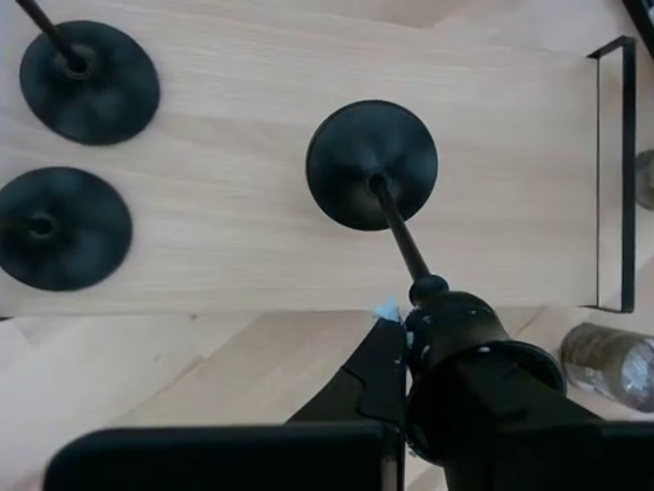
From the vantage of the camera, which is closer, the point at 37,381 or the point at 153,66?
the point at 153,66

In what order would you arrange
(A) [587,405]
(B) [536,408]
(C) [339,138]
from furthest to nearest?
(A) [587,405] > (C) [339,138] > (B) [536,408]

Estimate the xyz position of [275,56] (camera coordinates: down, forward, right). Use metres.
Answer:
(-0.120, 0.284, -0.032)

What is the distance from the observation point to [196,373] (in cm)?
41.1

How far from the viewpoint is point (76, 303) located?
258mm

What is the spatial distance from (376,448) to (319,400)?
31 millimetres

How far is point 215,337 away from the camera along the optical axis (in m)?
0.42

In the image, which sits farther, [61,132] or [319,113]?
[319,113]

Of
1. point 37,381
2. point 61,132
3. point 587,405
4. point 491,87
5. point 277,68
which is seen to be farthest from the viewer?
point 587,405

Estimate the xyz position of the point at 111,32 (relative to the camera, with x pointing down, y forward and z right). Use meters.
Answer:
(-0.120, 0.258, -0.120)

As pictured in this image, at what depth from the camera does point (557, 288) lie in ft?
1.05

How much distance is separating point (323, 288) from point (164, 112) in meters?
0.14

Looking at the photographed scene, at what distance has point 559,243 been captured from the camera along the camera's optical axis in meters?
0.32

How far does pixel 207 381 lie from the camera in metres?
0.41

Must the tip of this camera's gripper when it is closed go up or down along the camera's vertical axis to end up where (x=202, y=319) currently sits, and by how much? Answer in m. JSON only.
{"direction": "down", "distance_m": 0.048}

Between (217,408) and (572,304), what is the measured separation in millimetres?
321

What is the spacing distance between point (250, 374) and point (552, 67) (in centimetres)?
36.8

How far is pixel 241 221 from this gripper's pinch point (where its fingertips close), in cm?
18.7

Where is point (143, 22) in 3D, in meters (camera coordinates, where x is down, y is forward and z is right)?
(-0.131, 0.269, -0.107)

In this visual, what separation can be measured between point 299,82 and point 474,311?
0.23 m

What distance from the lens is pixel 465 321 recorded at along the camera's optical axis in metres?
0.09

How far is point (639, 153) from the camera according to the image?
51.7cm

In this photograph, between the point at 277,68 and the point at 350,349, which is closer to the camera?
the point at 277,68

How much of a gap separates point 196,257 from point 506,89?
24.7 centimetres

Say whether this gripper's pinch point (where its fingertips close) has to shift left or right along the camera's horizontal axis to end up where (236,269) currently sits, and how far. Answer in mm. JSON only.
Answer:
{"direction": "left", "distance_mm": 75}

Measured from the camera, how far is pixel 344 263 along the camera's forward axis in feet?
0.95

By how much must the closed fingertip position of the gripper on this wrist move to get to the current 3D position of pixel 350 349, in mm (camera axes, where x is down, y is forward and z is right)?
(84, 331, 4)
